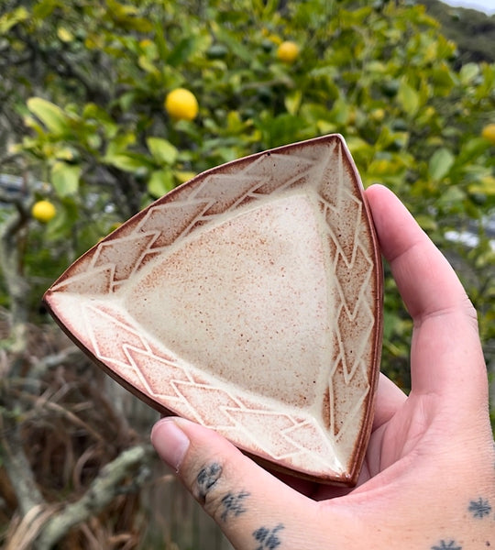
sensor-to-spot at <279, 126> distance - 29.6 centimetres
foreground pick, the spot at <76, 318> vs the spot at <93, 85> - the spot at <76, 318>
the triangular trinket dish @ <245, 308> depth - 26.1 centimetres
